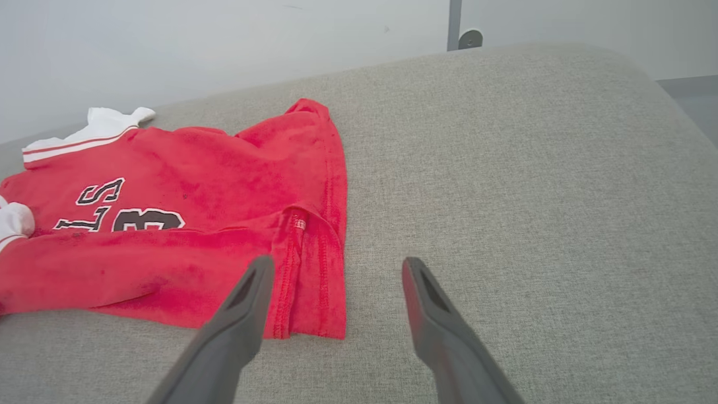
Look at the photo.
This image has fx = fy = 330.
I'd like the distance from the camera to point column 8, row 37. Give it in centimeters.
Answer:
48.9 cm
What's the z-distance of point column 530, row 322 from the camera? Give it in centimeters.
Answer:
20.5 cm
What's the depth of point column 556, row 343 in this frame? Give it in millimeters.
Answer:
197 mm
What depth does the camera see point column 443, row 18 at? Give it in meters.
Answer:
0.564 m
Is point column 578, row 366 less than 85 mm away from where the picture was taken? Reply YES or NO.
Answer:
NO
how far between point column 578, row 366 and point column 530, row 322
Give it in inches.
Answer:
1.3 in
